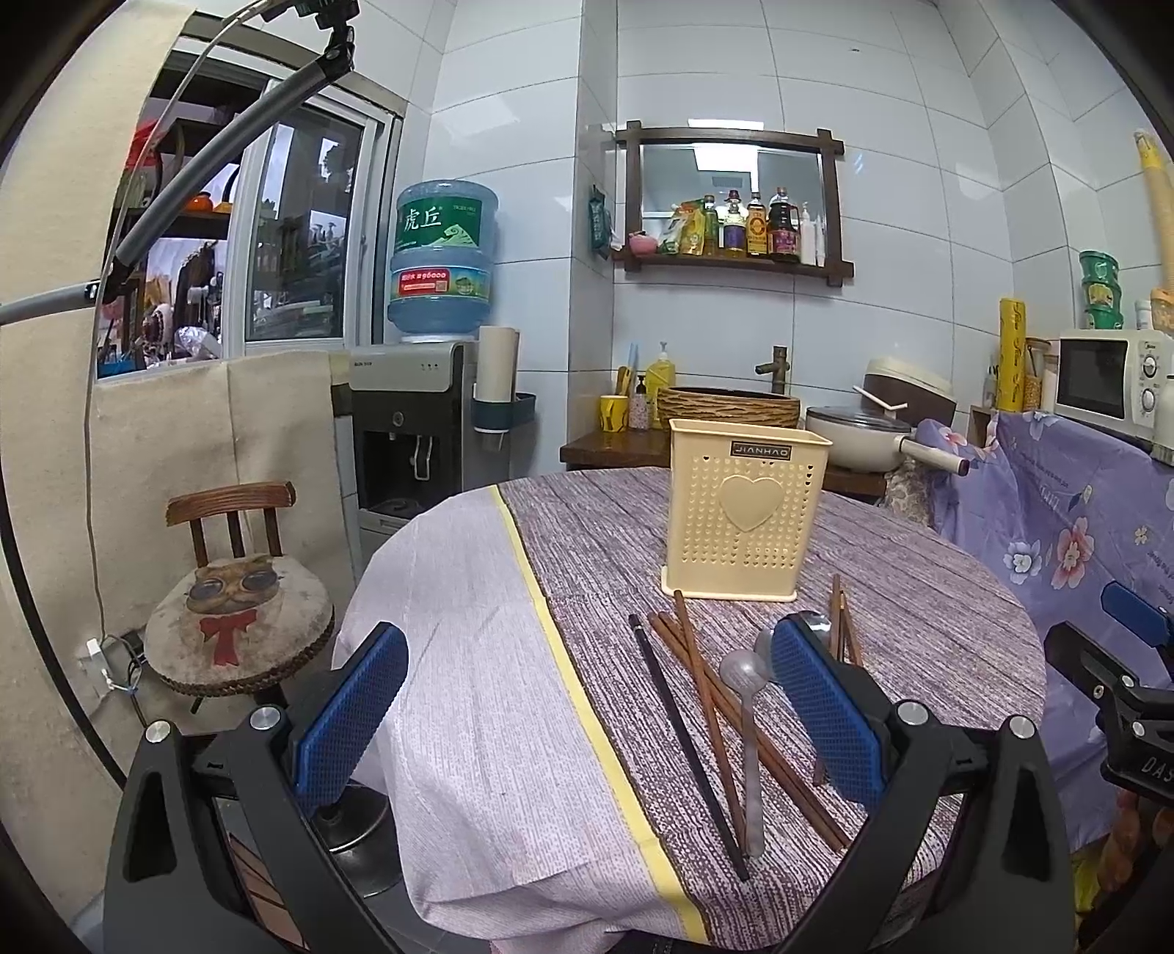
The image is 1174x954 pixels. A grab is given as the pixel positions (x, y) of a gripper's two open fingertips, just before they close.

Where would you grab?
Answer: [[670, 647], [707, 646]]

